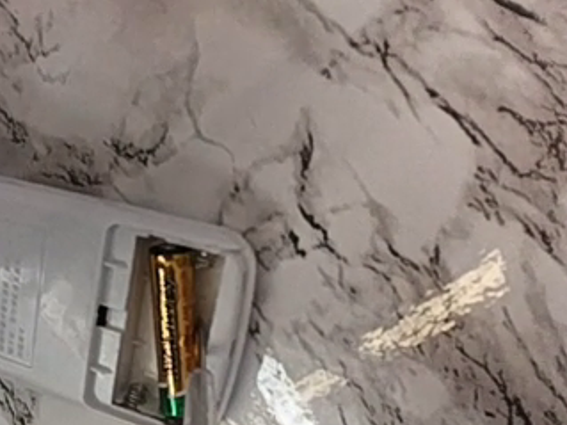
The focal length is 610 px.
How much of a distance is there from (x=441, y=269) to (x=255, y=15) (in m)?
0.077

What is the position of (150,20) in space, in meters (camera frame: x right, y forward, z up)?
(-0.036, 0.164, 0.054)

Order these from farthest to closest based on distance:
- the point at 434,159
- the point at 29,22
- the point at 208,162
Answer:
the point at 29,22 > the point at 208,162 > the point at 434,159

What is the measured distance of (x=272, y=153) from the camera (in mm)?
149

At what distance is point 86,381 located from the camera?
0.143 metres

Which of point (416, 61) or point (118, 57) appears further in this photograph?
point (118, 57)

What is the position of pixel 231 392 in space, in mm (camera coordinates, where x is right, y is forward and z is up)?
(-13, 151, -46)

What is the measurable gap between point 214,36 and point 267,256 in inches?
2.31

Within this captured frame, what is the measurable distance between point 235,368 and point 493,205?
0.071 m

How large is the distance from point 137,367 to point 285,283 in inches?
1.76

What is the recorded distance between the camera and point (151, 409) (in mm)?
150

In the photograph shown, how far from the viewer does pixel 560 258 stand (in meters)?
0.122

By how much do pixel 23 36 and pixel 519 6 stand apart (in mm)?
150

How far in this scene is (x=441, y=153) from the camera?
5.22 inches

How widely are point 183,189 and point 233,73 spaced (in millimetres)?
33

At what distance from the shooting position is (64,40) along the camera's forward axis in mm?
176

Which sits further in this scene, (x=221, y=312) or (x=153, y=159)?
(x=153, y=159)

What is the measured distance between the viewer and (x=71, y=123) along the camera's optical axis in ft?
0.573

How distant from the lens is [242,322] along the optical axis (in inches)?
5.64

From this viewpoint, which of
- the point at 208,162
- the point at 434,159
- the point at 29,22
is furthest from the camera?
the point at 29,22

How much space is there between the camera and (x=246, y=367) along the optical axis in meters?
0.151

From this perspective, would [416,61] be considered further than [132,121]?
No

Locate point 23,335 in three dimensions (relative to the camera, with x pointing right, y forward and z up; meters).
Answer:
(-0.066, 0.144, -0.031)
